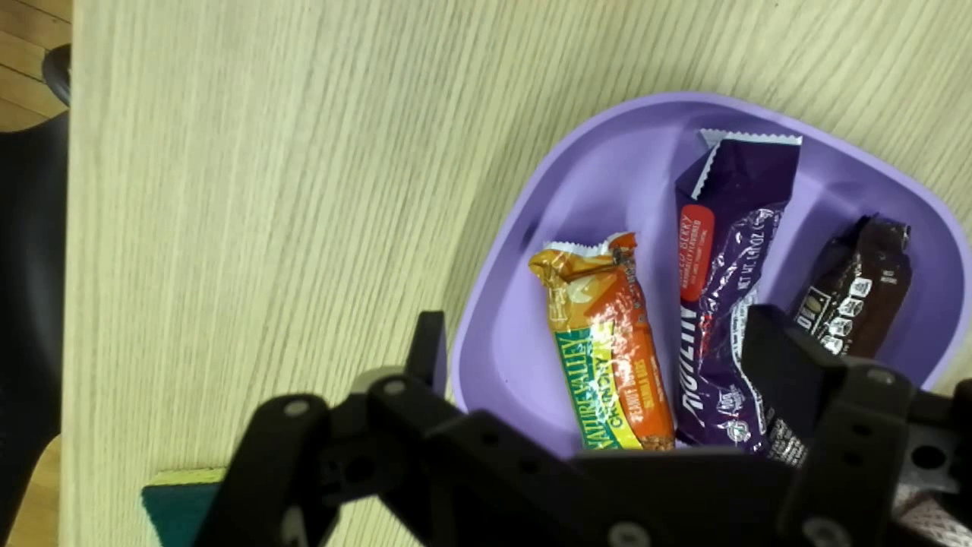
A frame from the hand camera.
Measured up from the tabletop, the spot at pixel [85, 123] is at 0.0 centimetres.
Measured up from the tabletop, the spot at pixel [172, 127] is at 0.0 centimetres.
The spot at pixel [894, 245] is 2.0 centimetres above the tabletop.
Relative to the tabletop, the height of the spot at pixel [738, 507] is 16.8 centimetres.
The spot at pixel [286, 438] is 15.8 centimetres above the tabletop.
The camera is 23.5 centimetres above the tabletop.
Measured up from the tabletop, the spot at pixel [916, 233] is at 1.6 centimetres.
